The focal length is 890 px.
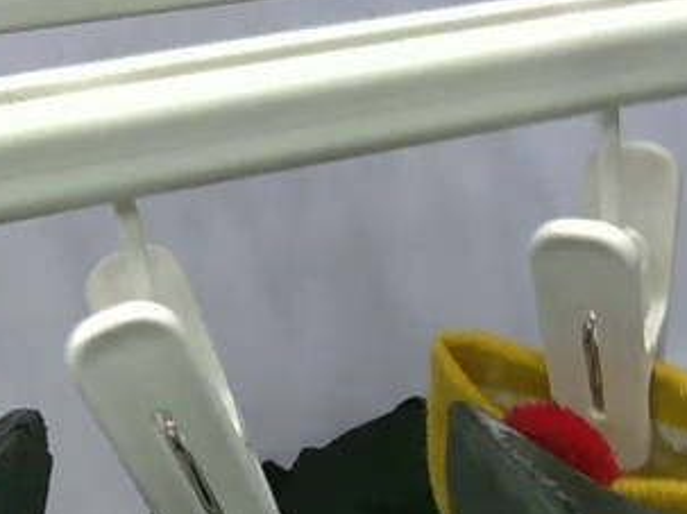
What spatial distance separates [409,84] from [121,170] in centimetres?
3.8

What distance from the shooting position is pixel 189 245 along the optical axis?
0.656 meters

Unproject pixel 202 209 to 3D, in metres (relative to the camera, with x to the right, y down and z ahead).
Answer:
(-0.105, -0.035, 0.651)

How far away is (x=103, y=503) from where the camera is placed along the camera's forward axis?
698mm

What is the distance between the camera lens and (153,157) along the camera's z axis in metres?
0.108

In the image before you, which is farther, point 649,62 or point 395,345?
point 395,345

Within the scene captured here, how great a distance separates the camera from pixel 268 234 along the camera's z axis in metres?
0.672

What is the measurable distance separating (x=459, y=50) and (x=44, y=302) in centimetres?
57.3

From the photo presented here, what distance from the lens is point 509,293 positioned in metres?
0.750

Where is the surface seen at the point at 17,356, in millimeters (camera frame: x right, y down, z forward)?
(-246, 75, 641)

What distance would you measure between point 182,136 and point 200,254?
1.836 ft

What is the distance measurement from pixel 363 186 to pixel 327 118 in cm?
57.3

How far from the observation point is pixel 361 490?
0.653 m

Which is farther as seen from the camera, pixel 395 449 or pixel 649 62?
pixel 395 449

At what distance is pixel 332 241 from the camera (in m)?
0.690

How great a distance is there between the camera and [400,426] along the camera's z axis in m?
0.706

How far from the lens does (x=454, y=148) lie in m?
0.698

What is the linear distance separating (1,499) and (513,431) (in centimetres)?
7.3

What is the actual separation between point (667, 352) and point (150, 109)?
78.3 centimetres

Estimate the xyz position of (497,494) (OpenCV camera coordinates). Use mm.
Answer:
(20, 31, 117)
